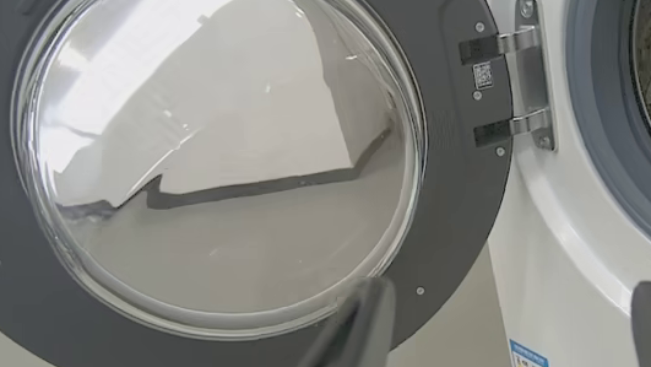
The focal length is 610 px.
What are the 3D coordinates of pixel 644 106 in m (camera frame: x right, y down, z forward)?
(0.283, -0.071, 0.487)

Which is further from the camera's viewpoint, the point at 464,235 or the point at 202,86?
the point at 464,235

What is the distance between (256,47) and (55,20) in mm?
124

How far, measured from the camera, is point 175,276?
496mm

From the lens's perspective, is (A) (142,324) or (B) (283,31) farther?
(A) (142,324)

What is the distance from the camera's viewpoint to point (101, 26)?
1.445 ft

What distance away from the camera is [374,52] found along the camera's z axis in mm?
457

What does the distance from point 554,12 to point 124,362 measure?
44.1 cm

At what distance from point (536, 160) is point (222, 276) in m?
0.288

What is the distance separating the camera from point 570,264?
52.3cm

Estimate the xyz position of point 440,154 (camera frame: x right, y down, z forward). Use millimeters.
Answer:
(95, -24, 490)

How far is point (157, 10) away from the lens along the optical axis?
439 mm

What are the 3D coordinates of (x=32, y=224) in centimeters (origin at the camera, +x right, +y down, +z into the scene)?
(-19.7, 2.9, 48.1)

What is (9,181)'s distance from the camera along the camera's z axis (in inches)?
18.57

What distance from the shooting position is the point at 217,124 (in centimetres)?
45.4

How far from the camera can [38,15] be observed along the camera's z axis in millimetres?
443

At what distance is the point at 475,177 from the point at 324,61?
0.160m

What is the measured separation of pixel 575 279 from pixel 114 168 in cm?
39.0

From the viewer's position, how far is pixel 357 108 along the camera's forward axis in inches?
18.36

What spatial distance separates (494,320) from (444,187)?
19.71 inches
